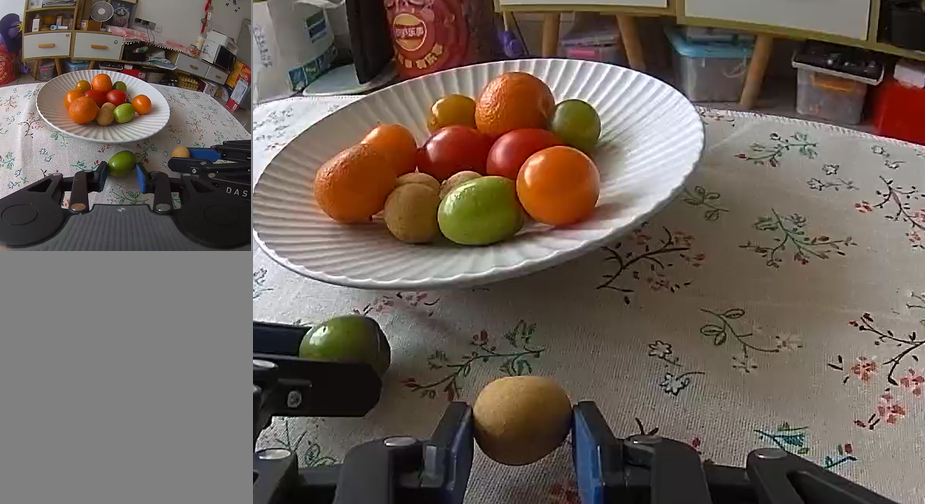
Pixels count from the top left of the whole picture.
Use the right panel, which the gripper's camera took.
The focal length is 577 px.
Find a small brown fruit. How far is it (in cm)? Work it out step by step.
Pixel: (521, 417)
Edge pixels: (519, 376), (527, 464)
Apparent span = sqrt((527 - 519)^2 + (464 - 376)^2) = 88 px
Physical span: about 2.1 cm
Distance from the camera = focal length * physical span / apparent span = 577 * 2.1 / 88 = 13.8 cm
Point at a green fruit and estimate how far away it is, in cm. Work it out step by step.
Pixel: (341, 338)
Edge pixels: (308, 330), (390, 350)
Apparent span = sqrt((390 - 308)^2 + (350 - 330)^2) = 84 px
Physical span: about 2.9 cm
Distance from the camera = focal length * physical span / apparent span = 577 * 2.9 / 84 = 19.9 cm
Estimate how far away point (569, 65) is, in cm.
31.3
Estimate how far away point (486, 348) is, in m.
0.207
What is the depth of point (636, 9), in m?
0.997
